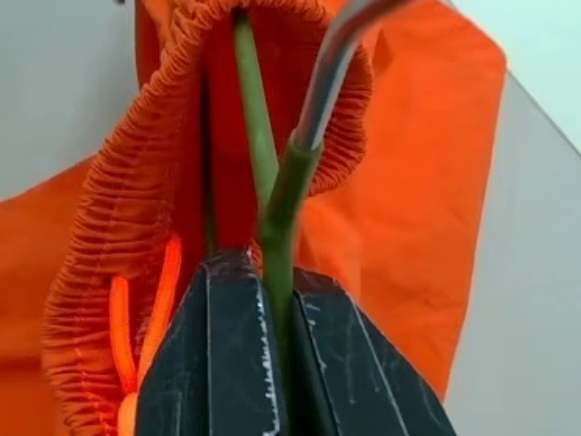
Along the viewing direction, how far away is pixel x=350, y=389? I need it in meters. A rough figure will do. About 0.06 meters.
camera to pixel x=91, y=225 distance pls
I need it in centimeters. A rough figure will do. I'd say 12 centimeters.
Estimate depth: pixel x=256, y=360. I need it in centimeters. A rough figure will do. 6 centimeters, roughly.
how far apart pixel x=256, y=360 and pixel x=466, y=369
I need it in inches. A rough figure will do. I'd say 9 inches.
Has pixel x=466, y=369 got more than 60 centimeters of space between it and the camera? No
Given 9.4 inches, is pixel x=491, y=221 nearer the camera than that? No
